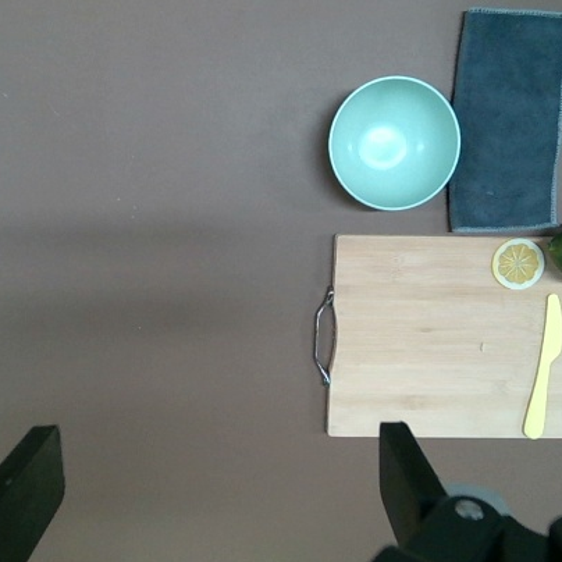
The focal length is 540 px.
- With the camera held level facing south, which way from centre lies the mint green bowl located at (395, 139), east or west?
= west
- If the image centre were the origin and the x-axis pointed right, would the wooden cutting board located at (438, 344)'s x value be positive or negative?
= positive
